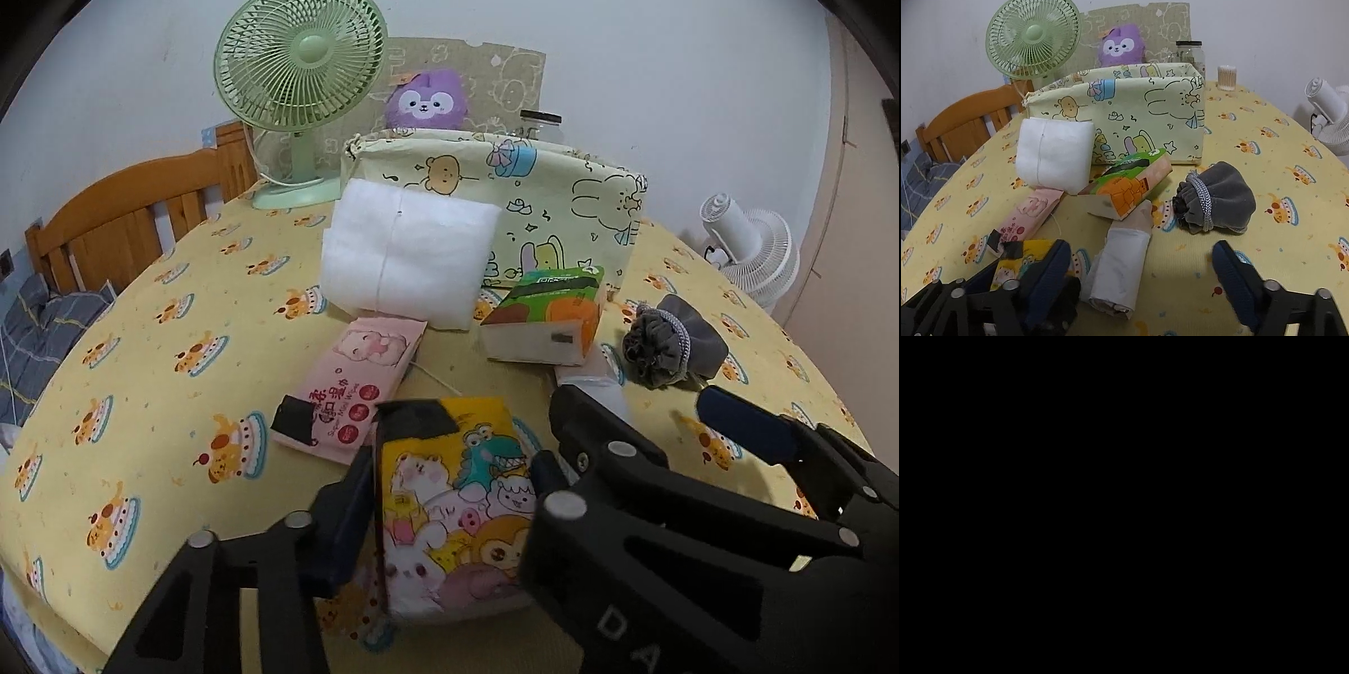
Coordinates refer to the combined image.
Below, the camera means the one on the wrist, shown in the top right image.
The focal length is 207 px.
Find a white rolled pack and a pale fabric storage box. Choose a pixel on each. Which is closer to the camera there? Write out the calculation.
White rolled pack: at (1122, 269), depth ≈ 12.0 cm
Pale fabric storage box: at (1143, 109), depth ≈ 18.9 cm
Comparison: 12.0 < 18.9
Closer to the camera: white rolled pack
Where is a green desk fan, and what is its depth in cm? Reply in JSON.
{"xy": [1032, 35], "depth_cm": 28.8}
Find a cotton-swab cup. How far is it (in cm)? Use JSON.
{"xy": [1226, 76], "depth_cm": 48.3}
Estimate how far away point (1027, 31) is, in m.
0.28
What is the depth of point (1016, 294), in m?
0.06
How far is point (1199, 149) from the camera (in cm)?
20.9
